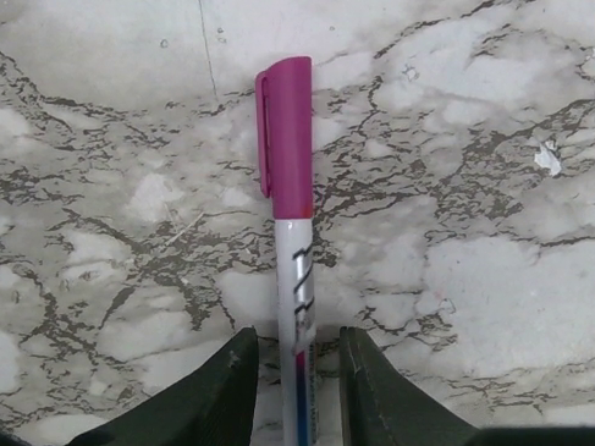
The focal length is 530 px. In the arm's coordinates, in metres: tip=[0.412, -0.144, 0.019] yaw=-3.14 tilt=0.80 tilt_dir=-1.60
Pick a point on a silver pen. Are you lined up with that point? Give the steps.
Silver pen: at (295, 291)
Where the gripper would land if it went straight down: (299, 338)
Error right in the picture ≈ -0.001 m
Error up in the picture ≈ 0.014 m
Picture right, in the arm's axes = (cos(yaw), sin(yaw)) = (cos(-3.14), sin(-3.14)) = (-1.000, -0.002)
Picture up, in the arm's axes = (-sin(yaw), cos(yaw)) = (0.002, -1.000)
Move = error right × picture right + error up × picture up = -0.001 × (-1.000, -0.002) + 0.014 × (0.002, -1.000) = (0.001, -0.014) m
Goal = tip + move = (0.412, -0.144) + (0.001, -0.014) = (0.413, -0.158) m
Length of the move = √(0.001² + (-0.014)²) = 0.014 m
Lined up (within 0.02 m)? 0.014 < 0.02, so yes
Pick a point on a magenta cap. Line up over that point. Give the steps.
Magenta cap: at (286, 138)
Where the gripper would land if it went straight down: (299, 338)
Error right in the picture ≈ -0.003 m
Error up in the picture ≈ 0.054 m
Picture right, in the arm's axes = (cos(yaw), sin(yaw)) = (cos(-3.14), sin(-3.14)) = (-1.000, -0.002)
Picture up, in the arm's axes = (-sin(yaw), cos(yaw)) = (0.002, -1.000)
Move = error right × picture right + error up × picture up = -0.003 × (-1.000, -0.002) + 0.054 × (0.002, -1.000) = (0.003, -0.054) m
Goal = tip + move = (0.412, -0.144) + (0.003, -0.054) = (0.415, -0.198) m
Length of the move = √(0.003² + (-0.054)²) = 0.054 m
Lined up already (within 0.02 m)? 0.054 ≥ 0.02, so no
